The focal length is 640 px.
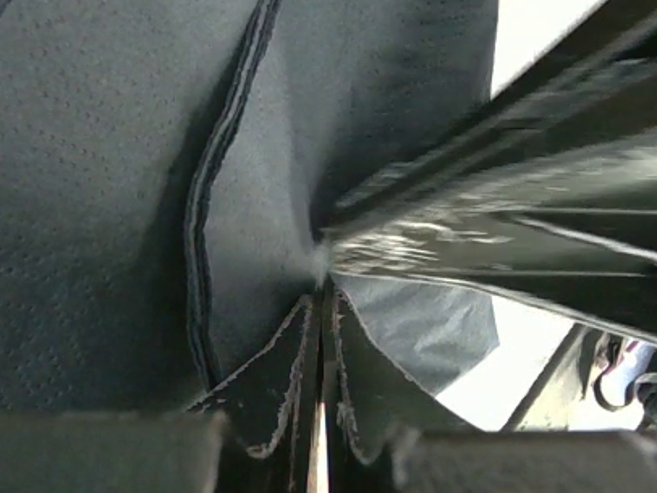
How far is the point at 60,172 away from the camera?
9.0cm

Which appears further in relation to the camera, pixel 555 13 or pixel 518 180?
pixel 555 13

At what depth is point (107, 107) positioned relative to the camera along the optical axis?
92 millimetres

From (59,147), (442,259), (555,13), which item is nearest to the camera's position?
(59,147)

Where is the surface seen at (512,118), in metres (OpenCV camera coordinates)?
(0.032, -0.022, 0.111)

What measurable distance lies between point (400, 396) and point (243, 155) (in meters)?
0.053

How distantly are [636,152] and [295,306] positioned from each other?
7.3 centimetres

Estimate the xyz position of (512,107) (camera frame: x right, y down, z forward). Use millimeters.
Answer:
(33, -25, 112)

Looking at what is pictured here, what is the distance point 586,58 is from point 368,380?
0.209 feet

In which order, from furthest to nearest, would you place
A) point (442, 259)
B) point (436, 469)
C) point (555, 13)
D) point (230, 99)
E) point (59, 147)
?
point (555, 13) > point (442, 259) > point (230, 99) > point (59, 147) > point (436, 469)

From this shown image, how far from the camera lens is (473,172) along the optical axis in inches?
4.38

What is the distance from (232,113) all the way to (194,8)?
0.019m

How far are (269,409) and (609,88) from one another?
0.071 metres

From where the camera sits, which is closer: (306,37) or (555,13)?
(306,37)

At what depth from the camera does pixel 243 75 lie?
109 millimetres

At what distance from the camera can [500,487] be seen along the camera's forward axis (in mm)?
32

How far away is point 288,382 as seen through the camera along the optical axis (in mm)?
93

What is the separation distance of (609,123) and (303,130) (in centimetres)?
5.7

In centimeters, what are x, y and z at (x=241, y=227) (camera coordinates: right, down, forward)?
(-1.7, -0.4, 12.1)

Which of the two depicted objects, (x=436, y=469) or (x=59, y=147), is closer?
(x=436, y=469)

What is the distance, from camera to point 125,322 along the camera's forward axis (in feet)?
0.357

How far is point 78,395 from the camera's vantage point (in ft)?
0.349

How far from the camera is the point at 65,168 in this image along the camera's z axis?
3.56 inches
